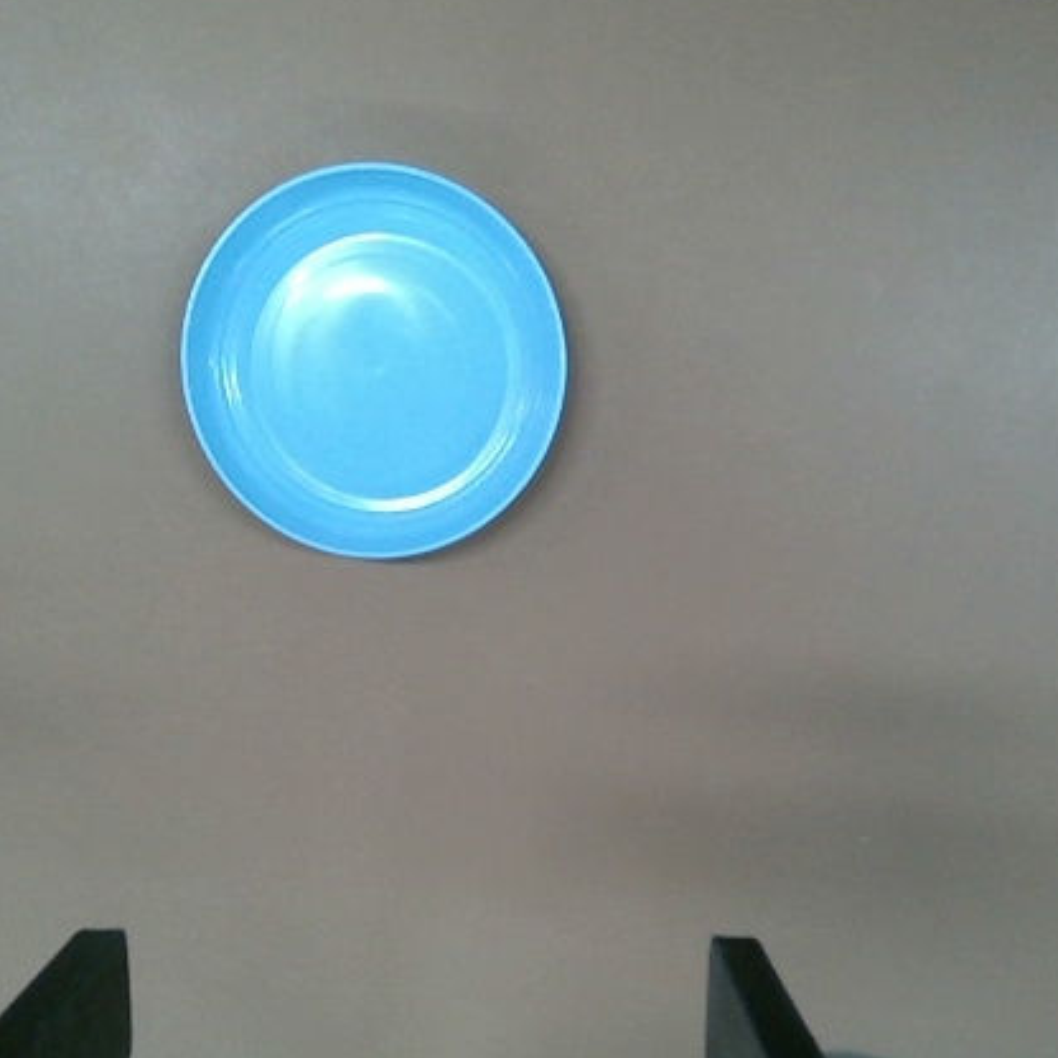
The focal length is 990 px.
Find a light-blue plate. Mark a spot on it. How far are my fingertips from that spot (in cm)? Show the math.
Where the fingertips would meet: pixel (427, 955), depth ≈ 16.4 cm
Light-blue plate: pixel (377, 362), depth ≈ 52.3 cm
Forward = object depth − fingertip depth = 52.3 − 16.4 = 35.9 cm
Right of the fingertips ≈ -5.0 cm
Down from the fingertips ≈ -18.4 cm
Straight-line distance = √(forward² + right² + down²) = √(35.9² + (-5.0)² + (-18.4)²) = 40.6 cm
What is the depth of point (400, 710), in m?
0.56
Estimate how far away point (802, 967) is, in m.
0.59
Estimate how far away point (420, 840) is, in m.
0.58
